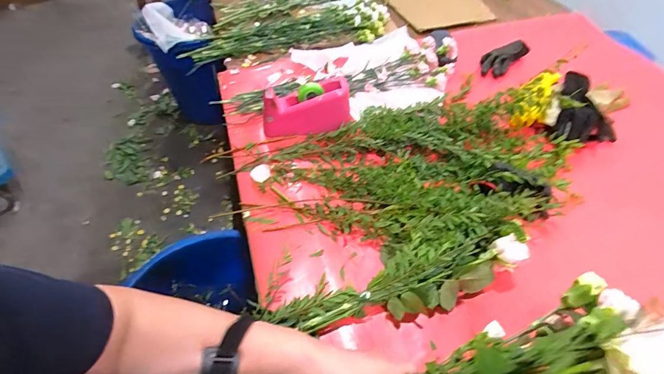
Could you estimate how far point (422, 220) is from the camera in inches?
22.90

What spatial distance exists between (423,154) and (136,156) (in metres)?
1.64

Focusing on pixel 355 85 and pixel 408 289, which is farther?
pixel 355 85

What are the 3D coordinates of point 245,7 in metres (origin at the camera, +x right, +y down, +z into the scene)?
(-0.298, -0.618, 1.174)

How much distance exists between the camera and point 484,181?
0.64 meters

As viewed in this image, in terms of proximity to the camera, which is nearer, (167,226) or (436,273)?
(436,273)

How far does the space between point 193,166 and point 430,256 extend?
4.814ft

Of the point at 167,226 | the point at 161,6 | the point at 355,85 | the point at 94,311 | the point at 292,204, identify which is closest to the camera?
the point at 94,311

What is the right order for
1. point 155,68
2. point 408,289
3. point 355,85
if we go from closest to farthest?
point 408,289 → point 355,85 → point 155,68

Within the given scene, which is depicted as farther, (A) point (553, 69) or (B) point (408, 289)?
(A) point (553, 69)

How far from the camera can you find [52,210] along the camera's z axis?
159.7 centimetres

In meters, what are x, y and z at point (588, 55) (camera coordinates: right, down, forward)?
(0.713, -0.367, 0.947)

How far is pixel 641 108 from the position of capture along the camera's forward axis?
0.92 meters

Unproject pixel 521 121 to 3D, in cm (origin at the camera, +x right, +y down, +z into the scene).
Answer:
(44.6, -15.4, 80.4)

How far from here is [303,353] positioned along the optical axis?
343 millimetres

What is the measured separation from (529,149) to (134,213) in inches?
62.97

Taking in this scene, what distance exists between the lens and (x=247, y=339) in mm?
341

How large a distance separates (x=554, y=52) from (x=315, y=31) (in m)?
0.71

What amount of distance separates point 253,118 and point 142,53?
2016 millimetres

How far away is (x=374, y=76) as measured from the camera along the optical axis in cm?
91.7

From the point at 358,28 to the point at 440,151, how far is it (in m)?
0.55

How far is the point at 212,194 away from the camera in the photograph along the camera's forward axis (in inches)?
65.36

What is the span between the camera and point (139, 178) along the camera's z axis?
1.70 m
